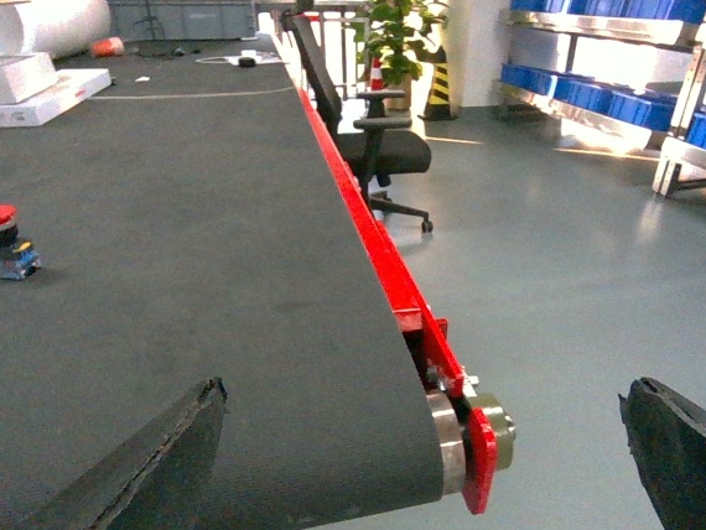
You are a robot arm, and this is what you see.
How far does point x=316, y=144 lie from the point of view of this shot?
Answer: About 41.4 in
Tell me the distance from the viewpoint to point x=42, y=120.
Answer: About 47.7 in
Depth to point x=312, y=171, please.
Answer: About 35.7 in
What distance separates point x=13, y=103 from the camera?
Answer: About 46.4 in
